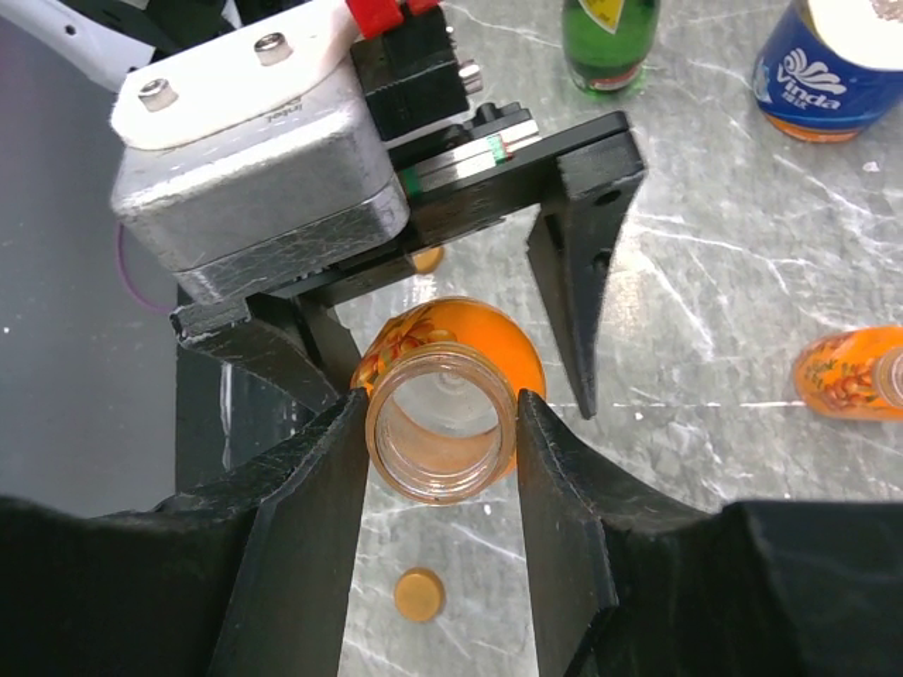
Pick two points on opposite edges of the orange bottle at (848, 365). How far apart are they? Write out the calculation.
Real size ≈ 5.6 cm
Edges: (848, 333), (848, 418)
Size in pixels = 418 - 333 = 85 px
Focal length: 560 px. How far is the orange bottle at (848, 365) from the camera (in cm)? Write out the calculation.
Distance from the camera = focal length × real size / size in pixels = 560 × 5.6 / 85 = 36.9 cm
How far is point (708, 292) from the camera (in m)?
0.433
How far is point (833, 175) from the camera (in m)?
0.423
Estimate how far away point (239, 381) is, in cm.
49.8
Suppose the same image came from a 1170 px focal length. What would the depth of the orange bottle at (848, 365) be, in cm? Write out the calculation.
Distance from the camera = focal length × real size / size in pixels = 1170 × 5.6 / 85 = 77.1 cm
